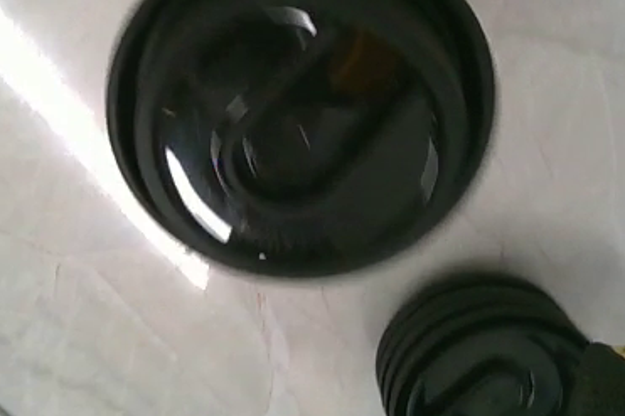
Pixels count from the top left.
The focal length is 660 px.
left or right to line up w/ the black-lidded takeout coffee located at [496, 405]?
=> right
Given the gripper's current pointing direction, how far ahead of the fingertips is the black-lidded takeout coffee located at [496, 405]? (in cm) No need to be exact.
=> approximately 13 cm
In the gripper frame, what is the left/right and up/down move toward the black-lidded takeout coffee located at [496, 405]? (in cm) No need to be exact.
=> right by 10 cm / down by 15 cm
